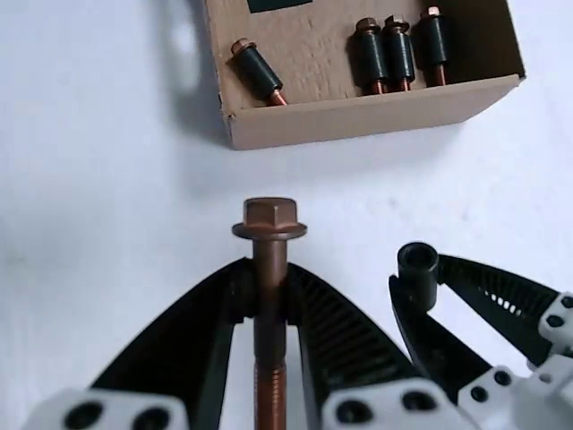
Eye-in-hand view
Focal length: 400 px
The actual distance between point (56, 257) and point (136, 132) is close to 10.2cm.
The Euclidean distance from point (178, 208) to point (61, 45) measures 15.3cm.
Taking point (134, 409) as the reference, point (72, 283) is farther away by 19.9cm.
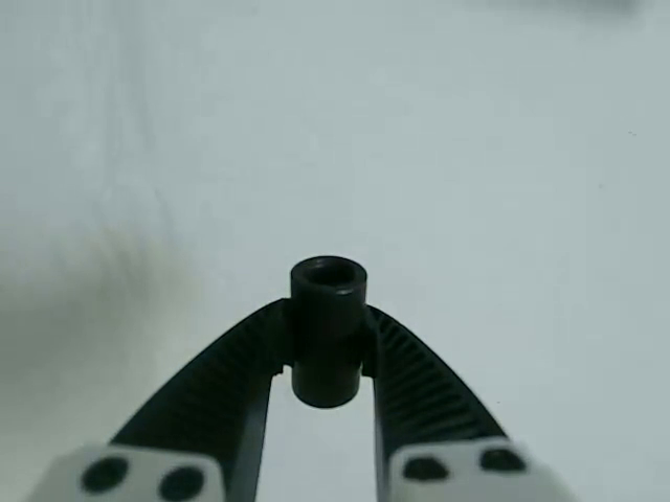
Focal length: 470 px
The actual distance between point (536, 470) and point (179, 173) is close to 17.0cm.
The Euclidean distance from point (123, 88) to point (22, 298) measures 9.1cm.
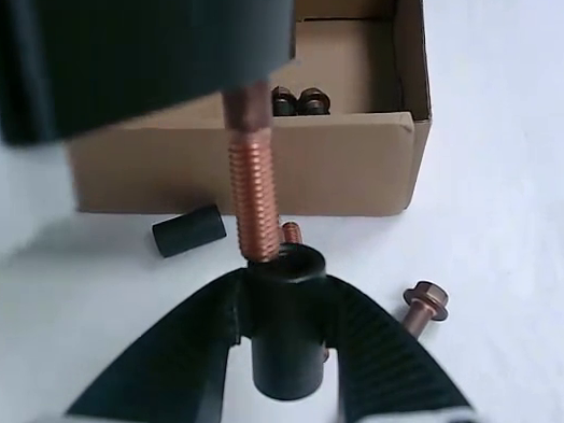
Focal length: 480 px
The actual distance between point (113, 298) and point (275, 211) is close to 15.8cm.
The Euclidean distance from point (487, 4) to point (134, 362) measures 35.9cm.
